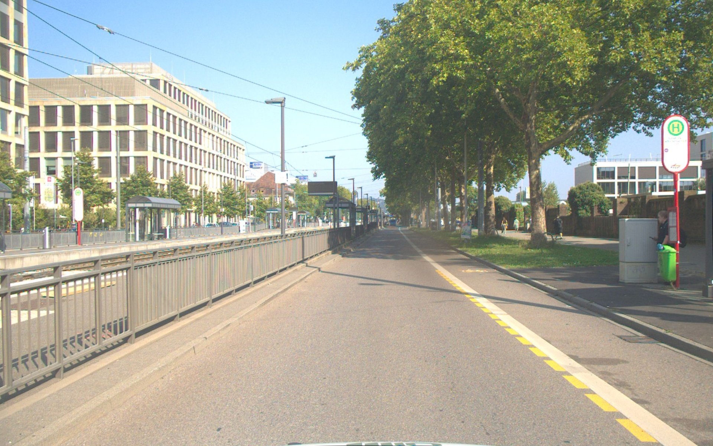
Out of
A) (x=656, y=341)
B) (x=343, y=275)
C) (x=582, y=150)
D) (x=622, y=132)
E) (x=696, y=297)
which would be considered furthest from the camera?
(x=582, y=150)

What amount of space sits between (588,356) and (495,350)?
1.11m

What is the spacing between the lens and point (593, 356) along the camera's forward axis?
288 inches

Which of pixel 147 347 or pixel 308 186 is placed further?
pixel 308 186

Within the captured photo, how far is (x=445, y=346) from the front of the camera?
25.5 feet

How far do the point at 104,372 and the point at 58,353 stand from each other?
95 cm

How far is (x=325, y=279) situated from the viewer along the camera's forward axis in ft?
53.8

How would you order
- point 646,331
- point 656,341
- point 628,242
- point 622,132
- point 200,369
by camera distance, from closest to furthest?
point 200,369
point 656,341
point 646,331
point 628,242
point 622,132

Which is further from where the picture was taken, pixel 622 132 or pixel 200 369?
pixel 622 132

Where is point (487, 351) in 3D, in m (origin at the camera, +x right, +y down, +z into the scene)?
(1.56, 1.57, 7.50)

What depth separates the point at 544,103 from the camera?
104 feet

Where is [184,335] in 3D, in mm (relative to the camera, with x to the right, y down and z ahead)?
(-2256, 1391, 7584)

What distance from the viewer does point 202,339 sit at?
7.44 meters

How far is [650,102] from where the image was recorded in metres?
32.1

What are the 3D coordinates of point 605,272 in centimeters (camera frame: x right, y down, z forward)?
(710, 146, 1749)

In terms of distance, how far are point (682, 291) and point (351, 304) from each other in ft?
22.9

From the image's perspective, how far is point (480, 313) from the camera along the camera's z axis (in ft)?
35.2

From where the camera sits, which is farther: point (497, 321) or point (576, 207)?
point (576, 207)

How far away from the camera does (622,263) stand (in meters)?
14.5

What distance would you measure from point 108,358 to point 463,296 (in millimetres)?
8595

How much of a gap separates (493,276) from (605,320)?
7.91m

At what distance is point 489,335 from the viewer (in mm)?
8500

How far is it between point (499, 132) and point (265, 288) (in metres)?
24.2
